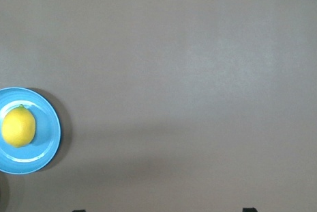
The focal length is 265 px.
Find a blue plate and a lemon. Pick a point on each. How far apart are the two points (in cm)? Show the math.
Blue plate: pixel (45, 144), depth ~ 60.5 cm
Lemon: pixel (18, 126), depth ~ 55.0 cm
Offset in the image plane ~ 5.1 cm
Depth offset = 60.5 - 55.0 = 5.5 cm
Distance = sqrt(offset in the image plane**2 + depth offset**2) = sqrt(5.1**2 + 5.5**2) = 7.5 cm
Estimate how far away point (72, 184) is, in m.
0.622
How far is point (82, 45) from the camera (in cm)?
59.6
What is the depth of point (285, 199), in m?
0.622
